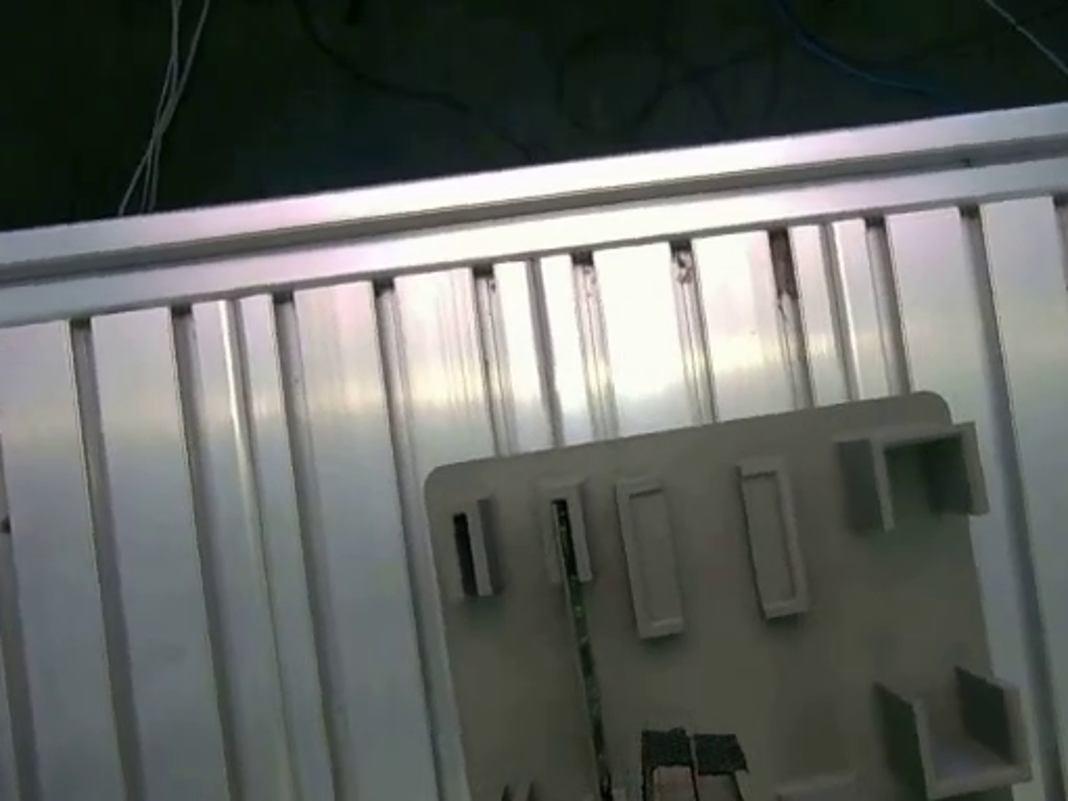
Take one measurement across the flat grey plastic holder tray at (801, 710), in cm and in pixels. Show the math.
True size ≈ 20.4 cm
Edges: (458, 701), (981, 620)
Apparent size = √((981 - 458)² + (701 - 620)²) = 529 px
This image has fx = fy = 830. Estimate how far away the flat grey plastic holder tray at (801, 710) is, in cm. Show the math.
Distance from the camera = focal length × true size / apparent size = 830 × 20.4 / 529 = 32.0 cm
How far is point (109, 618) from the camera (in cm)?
31.9
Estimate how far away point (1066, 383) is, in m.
0.335
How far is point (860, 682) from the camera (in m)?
0.318
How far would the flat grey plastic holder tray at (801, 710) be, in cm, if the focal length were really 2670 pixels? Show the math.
Distance from the camera = focal length × true size / apparent size = 2670 × 20.4 / 529 = 103.0 cm
